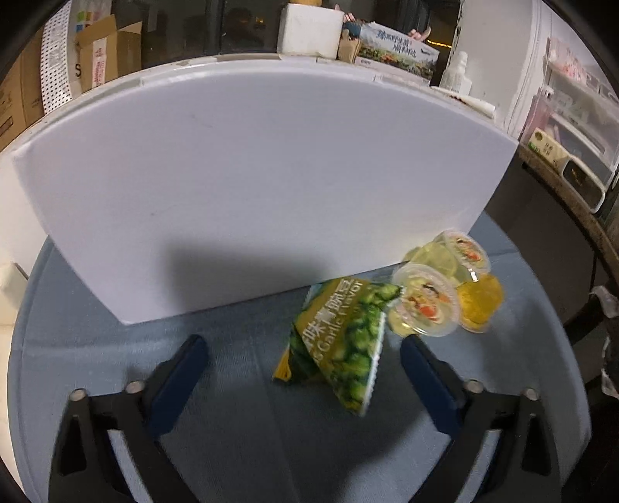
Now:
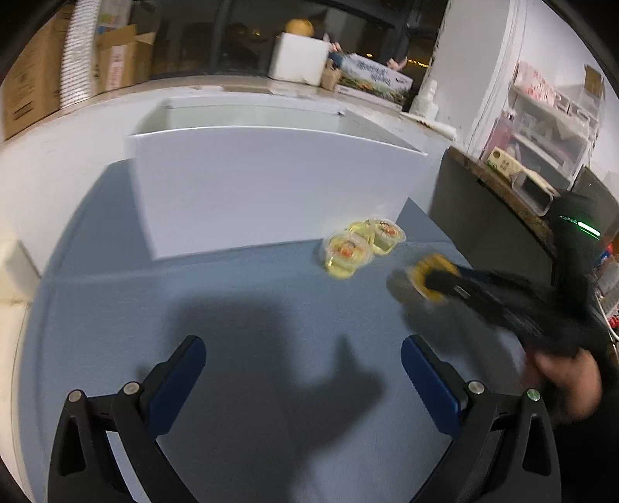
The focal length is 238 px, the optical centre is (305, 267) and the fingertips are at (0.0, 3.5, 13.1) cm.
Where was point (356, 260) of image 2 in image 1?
[442, 321]
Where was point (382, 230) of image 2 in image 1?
[462, 256]
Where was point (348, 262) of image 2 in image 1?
[433, 326]
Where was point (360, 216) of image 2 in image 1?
[431, 232]
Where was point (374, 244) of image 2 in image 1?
[455, 279]
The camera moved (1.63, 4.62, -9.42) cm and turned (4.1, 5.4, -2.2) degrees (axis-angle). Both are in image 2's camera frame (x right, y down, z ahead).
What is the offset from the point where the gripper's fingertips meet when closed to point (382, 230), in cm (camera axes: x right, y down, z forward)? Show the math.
Same point in image 1: (462, 256)
Lens distortion: too large to triangulate
Estimated depth: about 24.8 cm
Right of the camera: about 8.4 cm
Down from the camera: about -4.0 cm
From the fingertips = (right, down, depth) - fingertips = (8.4, -4.0, 24.8) - (0.0, 3.5, 13.1) = (8.4, -7.5, 11.7) cm
Is that point where the fingertips would close? no
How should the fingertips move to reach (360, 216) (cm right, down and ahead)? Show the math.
Same point in image 1: (431, 232)
Lens distortion: too large to triangulate
Estimated depth: about 25.8 cm
Right of the camera: about 6.2 cm
Down from the camera: about -5.7 cm
From the fingertips = (right, down, depth) - fingertips = (6.2, -5.7, 25.8) - (0.0, 3.5, 13.1) = (6.2, -9.2, 12.7) cm
Is that point where the fingertips would close? no
